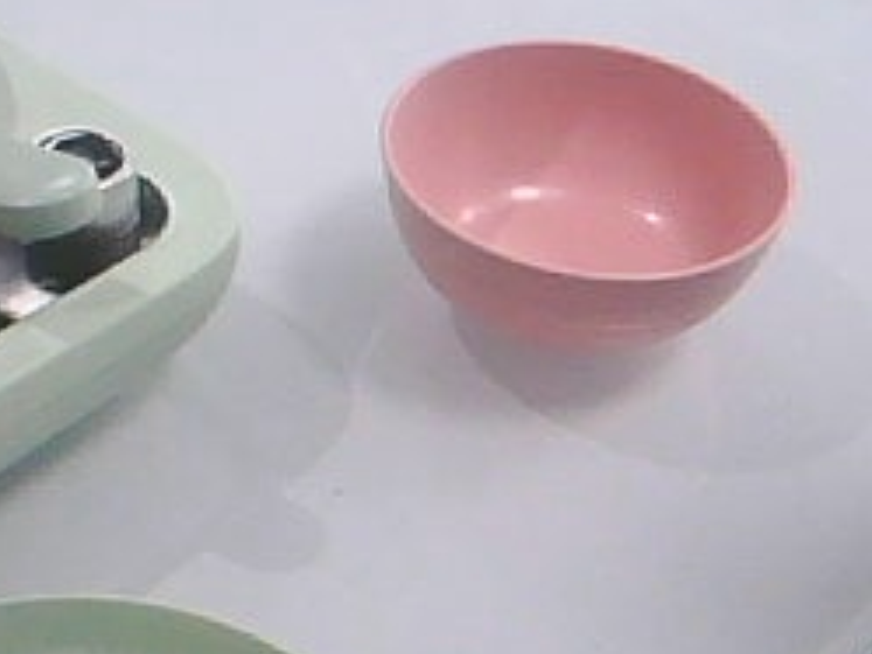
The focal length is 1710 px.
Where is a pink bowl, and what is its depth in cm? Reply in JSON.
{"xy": [586, 194], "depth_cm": 61.4}
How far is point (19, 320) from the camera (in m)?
0.473
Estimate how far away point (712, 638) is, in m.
0.493
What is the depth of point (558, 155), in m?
0.618
